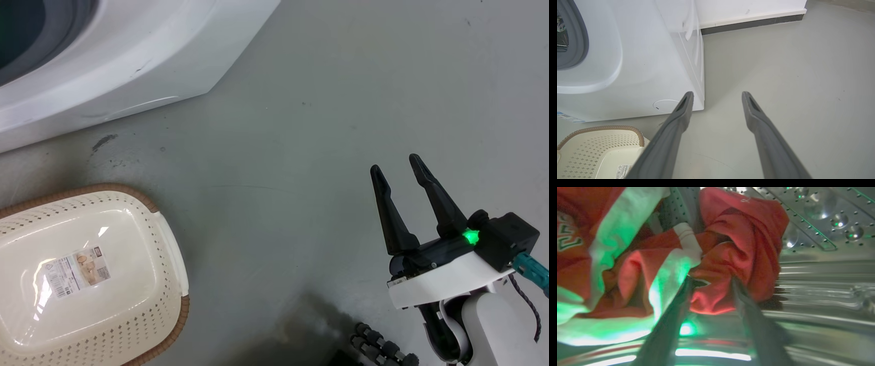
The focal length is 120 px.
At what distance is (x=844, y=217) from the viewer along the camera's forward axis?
0.631 ft

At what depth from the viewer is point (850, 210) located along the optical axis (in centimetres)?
18.6

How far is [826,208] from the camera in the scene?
0.673 feet

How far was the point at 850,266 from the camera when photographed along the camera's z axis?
0.189 m

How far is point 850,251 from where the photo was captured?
0.190 meters

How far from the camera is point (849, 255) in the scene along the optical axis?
19.0cm

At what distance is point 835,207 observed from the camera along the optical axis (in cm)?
20.0
